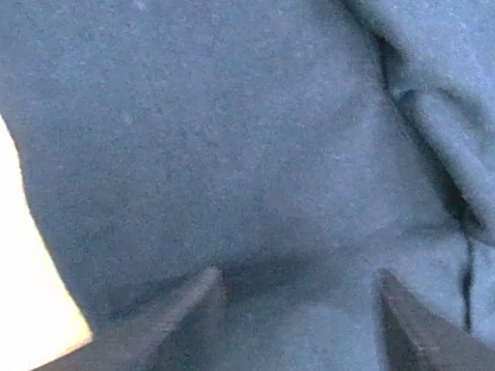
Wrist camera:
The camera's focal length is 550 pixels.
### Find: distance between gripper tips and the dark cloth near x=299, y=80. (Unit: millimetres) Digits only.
53

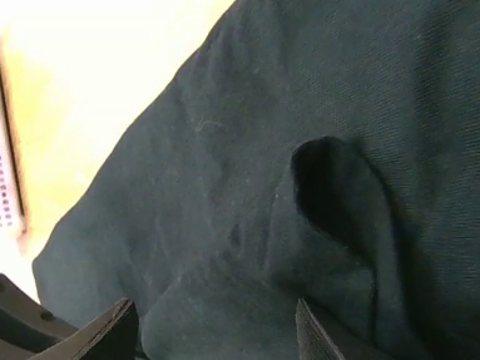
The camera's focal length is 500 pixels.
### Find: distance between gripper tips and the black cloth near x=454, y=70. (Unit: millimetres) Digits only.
90

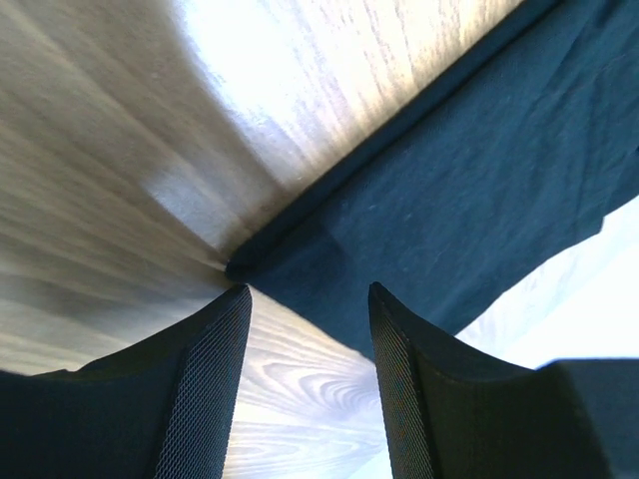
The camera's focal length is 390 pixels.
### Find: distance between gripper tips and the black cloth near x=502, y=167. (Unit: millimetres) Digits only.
111

